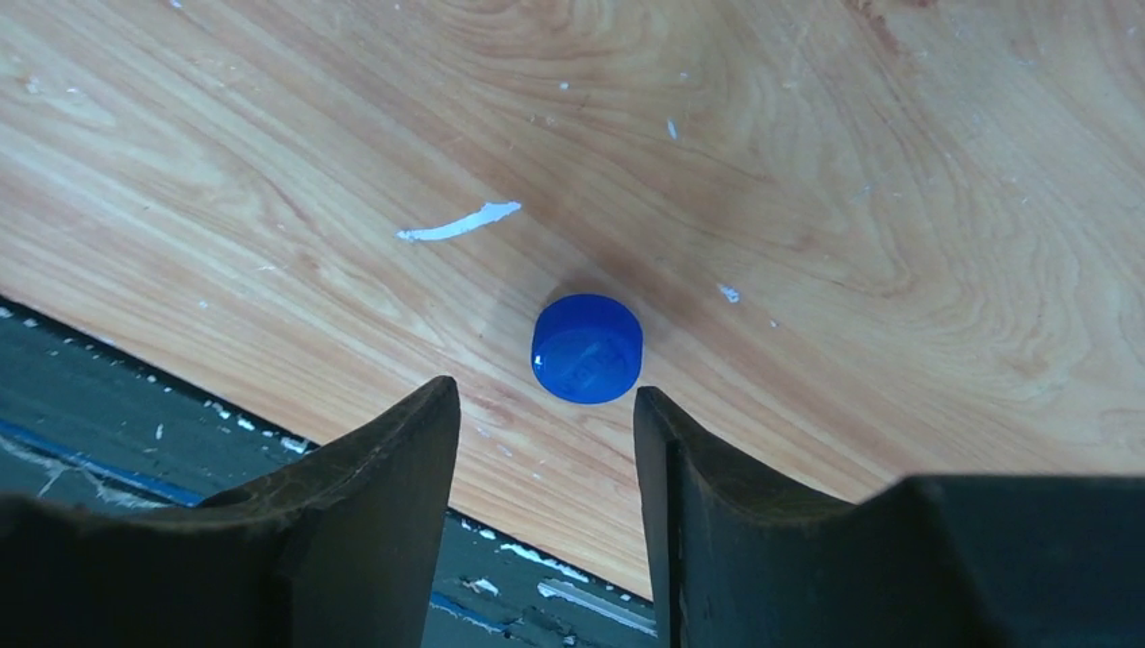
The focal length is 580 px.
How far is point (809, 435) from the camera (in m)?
0.179
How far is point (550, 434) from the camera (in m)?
0.190
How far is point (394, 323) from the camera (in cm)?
16.7
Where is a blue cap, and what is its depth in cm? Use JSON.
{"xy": [586, 334], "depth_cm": 14.8}
